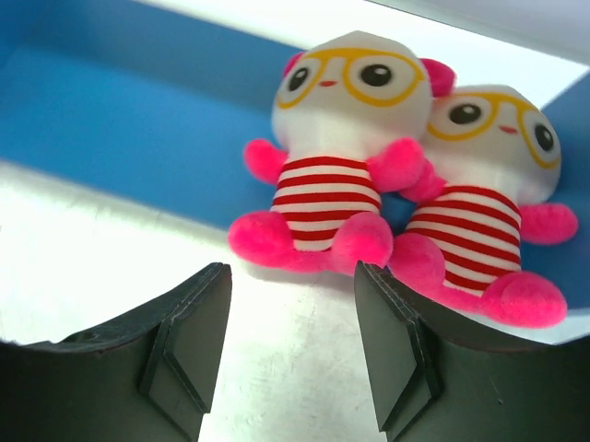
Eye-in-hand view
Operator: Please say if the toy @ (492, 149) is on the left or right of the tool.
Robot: Right
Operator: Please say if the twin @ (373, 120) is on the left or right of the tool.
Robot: Right
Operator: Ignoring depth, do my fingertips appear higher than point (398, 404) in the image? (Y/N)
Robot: Y
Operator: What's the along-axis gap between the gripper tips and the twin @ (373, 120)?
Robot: Approx. 0.129 meters
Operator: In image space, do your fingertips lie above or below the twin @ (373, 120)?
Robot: Below
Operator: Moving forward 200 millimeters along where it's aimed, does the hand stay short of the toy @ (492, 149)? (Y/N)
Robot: N
